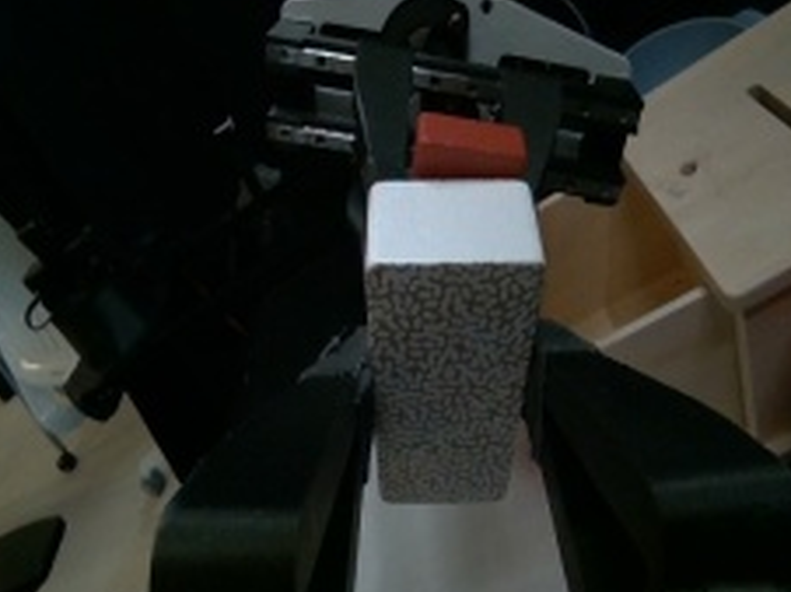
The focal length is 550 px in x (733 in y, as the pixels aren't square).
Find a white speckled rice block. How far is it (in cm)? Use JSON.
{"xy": [453, 324], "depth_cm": 11.8}
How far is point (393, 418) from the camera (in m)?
0.13
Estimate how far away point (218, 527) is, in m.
0.07
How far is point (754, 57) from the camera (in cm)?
33.4
